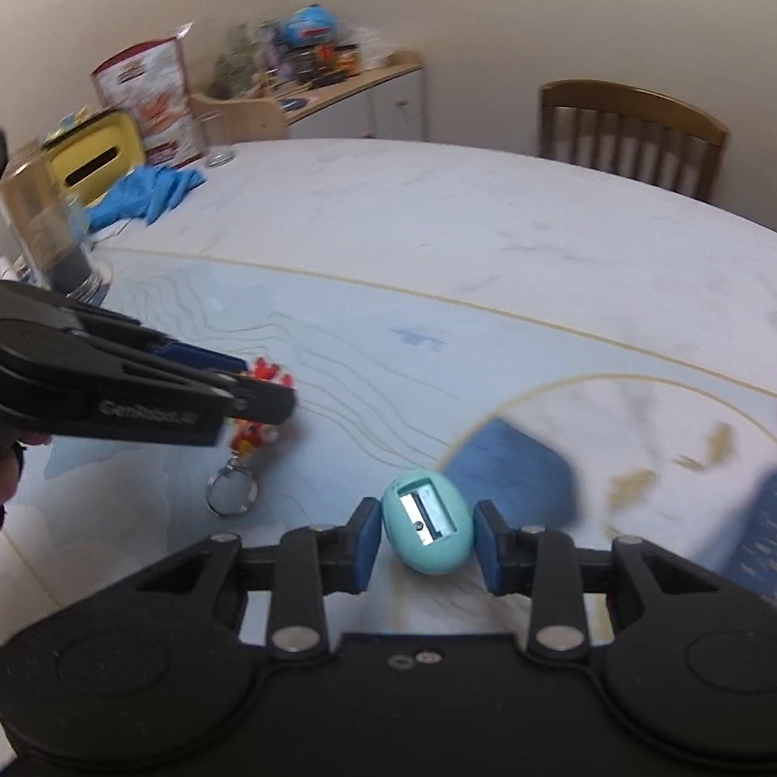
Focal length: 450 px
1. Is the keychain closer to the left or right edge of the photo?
left
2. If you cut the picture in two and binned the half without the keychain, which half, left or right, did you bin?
right
